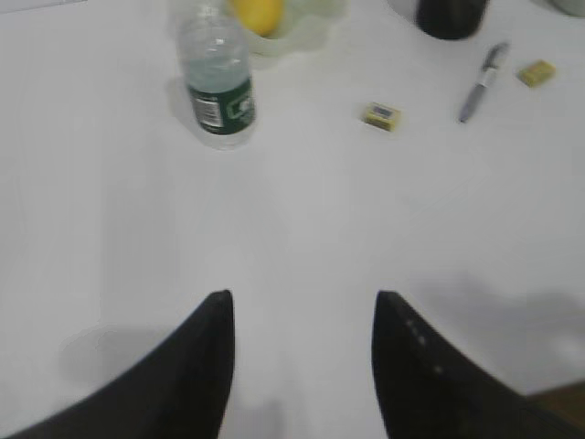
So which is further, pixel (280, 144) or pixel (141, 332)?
Probably pixel (280, 144).
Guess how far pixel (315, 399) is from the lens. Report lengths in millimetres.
I'd estimate 319 millimeters.
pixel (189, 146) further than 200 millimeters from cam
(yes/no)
Yes.
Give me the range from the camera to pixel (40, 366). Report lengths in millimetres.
About 334 millimeters from the camera.
